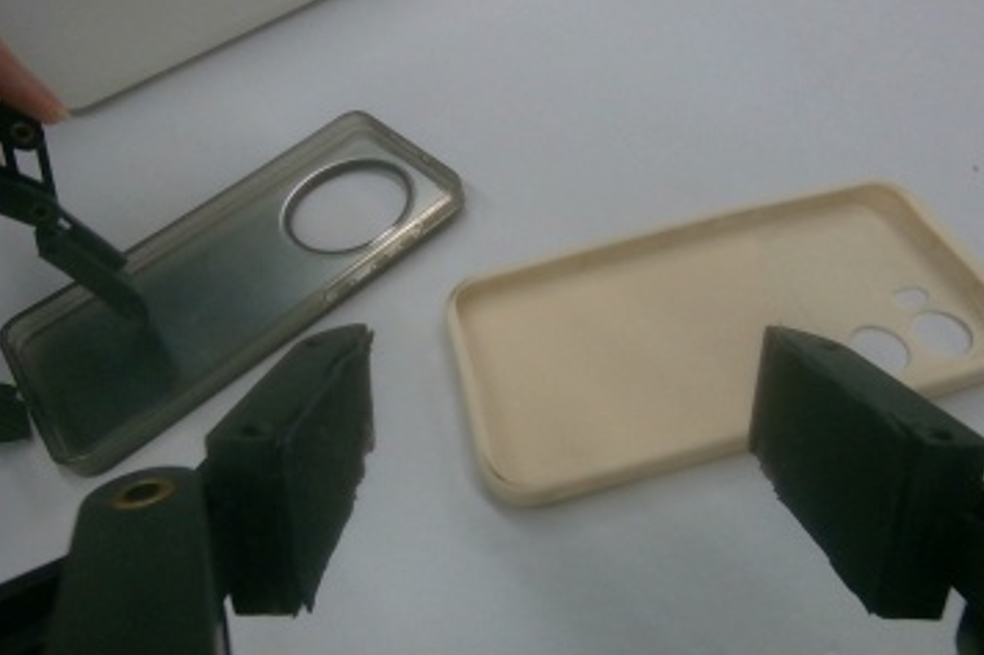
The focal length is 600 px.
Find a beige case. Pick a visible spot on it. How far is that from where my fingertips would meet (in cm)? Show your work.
Where the fingertips would meet: pixel (555, 358), depth: about 11.2 cm
Beige case: pixel (609, 333), depth: about 20.2 cm
Ahead = object depth - fingertip depth = 20.2 - 11.2 = 9.0 cm
Right of the fingertips: about 2.5 cm
Down from the fingertips: about -0.3 cm
Total distance = sqrt(ahead^2 + right^2 + down^2) = sqrt(9.0^2 + 2.5^2 + (-0.3)^2) = 9.3 cm
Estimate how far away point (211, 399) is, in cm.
20.3
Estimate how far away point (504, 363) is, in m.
0.20
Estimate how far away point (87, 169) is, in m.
0.28
